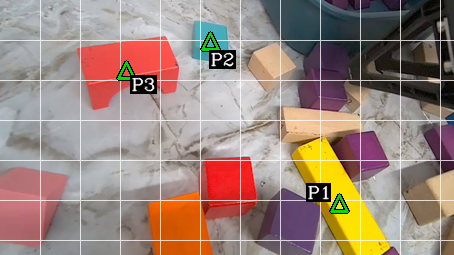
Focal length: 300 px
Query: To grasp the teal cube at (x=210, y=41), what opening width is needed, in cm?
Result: 2.8
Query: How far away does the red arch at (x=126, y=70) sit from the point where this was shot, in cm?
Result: 19.3
